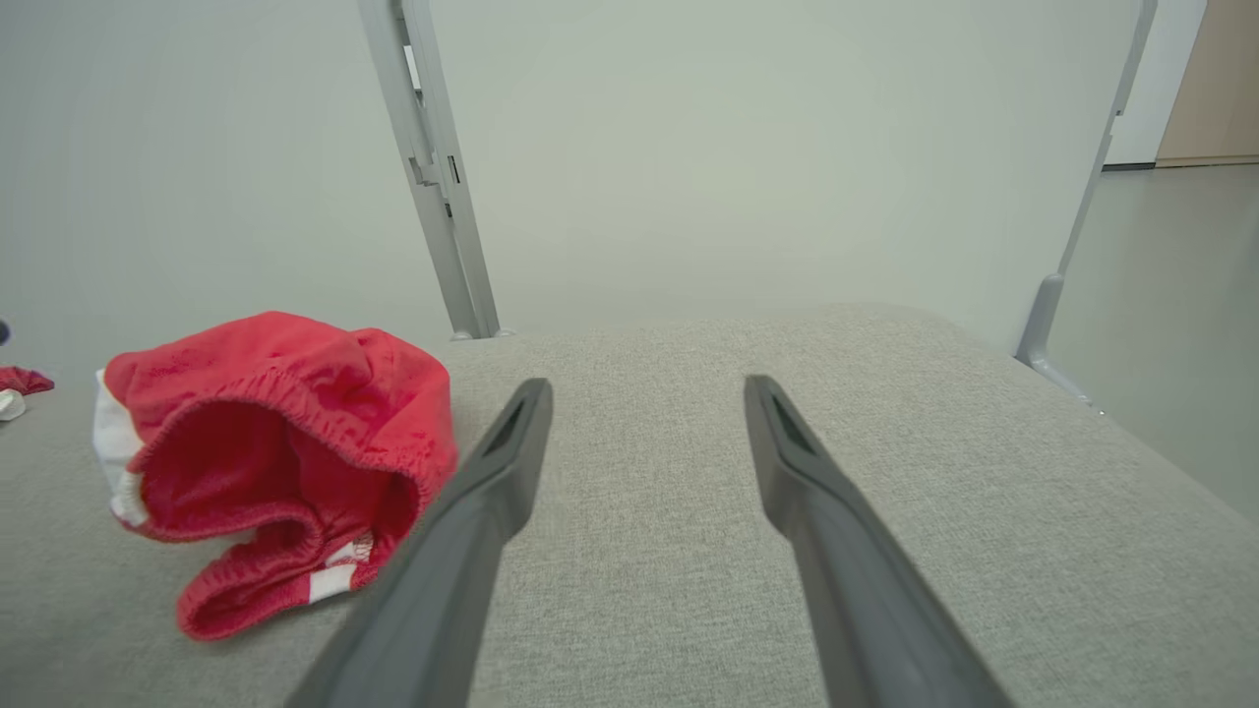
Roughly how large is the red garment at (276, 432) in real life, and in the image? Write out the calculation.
True size ≈ 14.3 cm
Endpoints: (243, 319), (326, 596)
Apparent size = √((326 - 243)² + (596 - 319)²) = 289 px
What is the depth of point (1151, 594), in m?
0.199
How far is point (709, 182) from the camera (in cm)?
69.3
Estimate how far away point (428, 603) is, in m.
0.061
